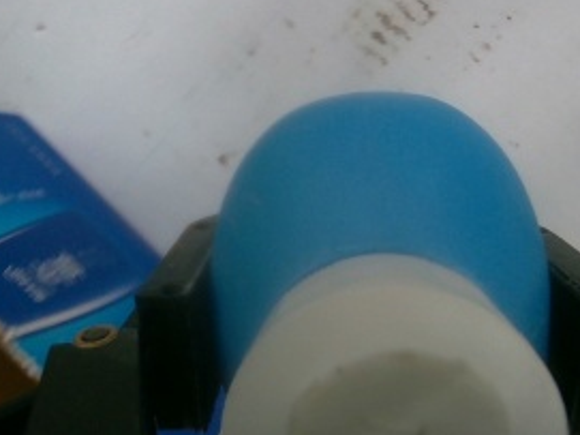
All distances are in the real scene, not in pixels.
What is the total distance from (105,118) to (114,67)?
36mm

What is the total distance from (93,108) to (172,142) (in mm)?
61

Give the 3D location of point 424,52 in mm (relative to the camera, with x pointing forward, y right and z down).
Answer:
(309, 91, -110)

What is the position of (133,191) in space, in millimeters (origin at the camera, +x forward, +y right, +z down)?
(349, -114, -18)

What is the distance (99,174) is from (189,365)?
0.301 meters

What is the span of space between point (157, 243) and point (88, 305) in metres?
0.108

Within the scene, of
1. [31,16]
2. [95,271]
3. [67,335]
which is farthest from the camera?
[31,16]

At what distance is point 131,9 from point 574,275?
1.082 ft

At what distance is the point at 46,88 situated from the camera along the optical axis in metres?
0.343

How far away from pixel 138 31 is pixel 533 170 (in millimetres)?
290

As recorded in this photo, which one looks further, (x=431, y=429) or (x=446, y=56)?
(x=446, y=56)

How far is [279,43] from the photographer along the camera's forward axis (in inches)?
12.58

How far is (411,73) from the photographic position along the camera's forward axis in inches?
12.31

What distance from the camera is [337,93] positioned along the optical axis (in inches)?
12.61

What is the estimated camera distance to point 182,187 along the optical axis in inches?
13.53

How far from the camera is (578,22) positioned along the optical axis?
0.295 metres

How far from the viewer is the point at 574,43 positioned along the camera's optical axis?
297 millimetres

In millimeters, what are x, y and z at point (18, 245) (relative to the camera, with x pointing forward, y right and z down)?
(240, -135, 14)

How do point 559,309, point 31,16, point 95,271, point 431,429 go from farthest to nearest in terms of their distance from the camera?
1. point 31,16
2. point 95,271
3. point 559,309
4. point 431,429

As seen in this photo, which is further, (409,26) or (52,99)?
(52,99)

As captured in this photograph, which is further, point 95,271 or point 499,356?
point 95,271

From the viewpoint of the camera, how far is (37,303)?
0.726ft

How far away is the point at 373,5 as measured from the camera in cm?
30.9
